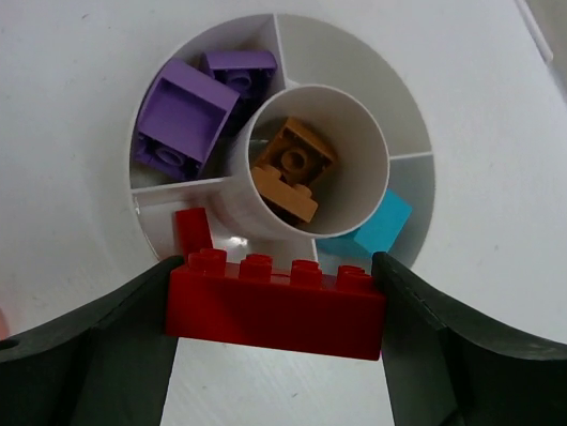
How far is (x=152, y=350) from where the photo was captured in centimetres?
11.2

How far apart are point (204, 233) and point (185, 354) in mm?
85

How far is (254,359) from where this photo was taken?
10.78 inches

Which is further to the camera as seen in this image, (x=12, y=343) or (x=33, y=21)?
(x=33, y=21)

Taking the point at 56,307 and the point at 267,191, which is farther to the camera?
the point at 56,307

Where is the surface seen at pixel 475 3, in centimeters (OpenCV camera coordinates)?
(16.4, -17.9, 35.3)

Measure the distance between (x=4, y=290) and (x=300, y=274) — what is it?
0.629 feet

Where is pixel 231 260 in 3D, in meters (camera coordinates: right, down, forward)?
(-0.032, 0.029, 0.262)

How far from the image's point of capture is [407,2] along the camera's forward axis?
33.0 centimetres

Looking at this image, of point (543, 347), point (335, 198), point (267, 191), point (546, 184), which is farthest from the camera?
point (546, 184)

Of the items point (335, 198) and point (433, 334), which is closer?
point (433, 334)

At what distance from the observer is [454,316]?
0.087 metres

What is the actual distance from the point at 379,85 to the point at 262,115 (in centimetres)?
7.6

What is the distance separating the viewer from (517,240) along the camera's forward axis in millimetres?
348

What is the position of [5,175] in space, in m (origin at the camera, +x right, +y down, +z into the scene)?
(-0.155, -0.021, 0.238)

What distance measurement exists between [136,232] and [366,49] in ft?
0.550

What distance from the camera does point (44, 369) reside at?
0.065 metres

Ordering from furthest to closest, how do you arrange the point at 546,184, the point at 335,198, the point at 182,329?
the point at 546,184, the point at 335,198, the point at 182,329

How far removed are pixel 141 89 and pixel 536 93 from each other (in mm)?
332

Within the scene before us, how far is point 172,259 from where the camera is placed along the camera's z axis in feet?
0.458

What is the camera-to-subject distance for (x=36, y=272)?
0.785 feet

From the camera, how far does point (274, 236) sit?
186 mm

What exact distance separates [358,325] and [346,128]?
0.328ft
